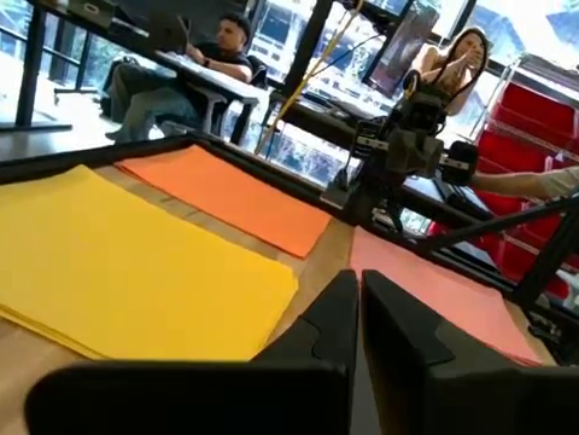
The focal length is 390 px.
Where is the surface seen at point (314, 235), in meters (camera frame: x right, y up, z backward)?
(0.043, -0.029, -0.655)

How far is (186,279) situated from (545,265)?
0.669m

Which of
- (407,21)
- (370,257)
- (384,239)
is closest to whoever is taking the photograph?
(370,257)

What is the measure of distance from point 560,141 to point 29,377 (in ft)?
10.941

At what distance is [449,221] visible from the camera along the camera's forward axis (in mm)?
1074

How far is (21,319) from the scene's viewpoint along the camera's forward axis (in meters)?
0.299

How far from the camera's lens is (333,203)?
2.552 ft

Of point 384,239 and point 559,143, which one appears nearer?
point 384,239

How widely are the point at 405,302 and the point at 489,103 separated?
337.2cm

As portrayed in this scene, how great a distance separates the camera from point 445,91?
588 mm

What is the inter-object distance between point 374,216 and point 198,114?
1.940 m

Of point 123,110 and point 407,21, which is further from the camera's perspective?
point 123,110

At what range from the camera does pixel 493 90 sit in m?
2.965

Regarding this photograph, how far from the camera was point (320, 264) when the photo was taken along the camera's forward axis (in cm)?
57.3

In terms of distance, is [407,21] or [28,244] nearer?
[28,244]

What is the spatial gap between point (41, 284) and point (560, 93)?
11.322 feet

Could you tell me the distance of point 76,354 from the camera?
0.952 feet

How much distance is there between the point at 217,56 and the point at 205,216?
2.233 meters

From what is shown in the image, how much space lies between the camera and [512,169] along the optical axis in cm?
282.2

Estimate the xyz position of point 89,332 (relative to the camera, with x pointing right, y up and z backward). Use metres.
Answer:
(-0.151, -0.088, -0.310)

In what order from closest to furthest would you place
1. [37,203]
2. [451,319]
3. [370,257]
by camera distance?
[37,203] < [451,319] < [370,257]

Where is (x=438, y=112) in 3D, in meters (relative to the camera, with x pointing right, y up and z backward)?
(0.225, 0.157, -0.571)

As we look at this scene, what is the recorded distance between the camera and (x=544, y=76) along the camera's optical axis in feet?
9.176
